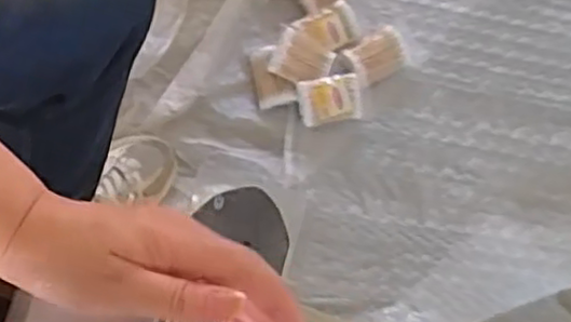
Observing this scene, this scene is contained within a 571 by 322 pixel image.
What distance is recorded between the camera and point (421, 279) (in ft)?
2.97

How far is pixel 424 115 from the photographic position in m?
0.96

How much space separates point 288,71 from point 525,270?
0.36m

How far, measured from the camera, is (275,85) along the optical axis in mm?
926

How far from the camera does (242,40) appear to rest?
37.01 inches

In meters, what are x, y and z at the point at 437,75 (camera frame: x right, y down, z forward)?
(0.183, -0.104, 0.978)

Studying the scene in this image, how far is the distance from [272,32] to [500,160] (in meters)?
0.32

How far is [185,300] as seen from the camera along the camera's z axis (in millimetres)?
327

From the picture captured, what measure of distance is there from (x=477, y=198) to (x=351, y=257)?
0.17m

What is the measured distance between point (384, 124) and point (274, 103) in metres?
0.14

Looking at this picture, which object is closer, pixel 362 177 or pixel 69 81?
pixel 69 81

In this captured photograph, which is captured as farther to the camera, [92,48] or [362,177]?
[362,177]

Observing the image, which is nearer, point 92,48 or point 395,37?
point 92,48

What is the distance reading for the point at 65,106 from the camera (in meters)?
0.49

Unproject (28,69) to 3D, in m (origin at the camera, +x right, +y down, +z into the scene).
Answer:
(-0.155, -0.056, 0.437)

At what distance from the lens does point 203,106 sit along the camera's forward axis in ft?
2.99

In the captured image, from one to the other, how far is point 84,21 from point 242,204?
14.4 centimetres

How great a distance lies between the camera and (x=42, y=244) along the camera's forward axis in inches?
12.73

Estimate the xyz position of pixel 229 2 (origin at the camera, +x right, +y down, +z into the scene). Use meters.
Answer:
(-0.073, -0.197, 0.948)

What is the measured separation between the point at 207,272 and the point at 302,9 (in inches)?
26.12

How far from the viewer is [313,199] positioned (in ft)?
2.99
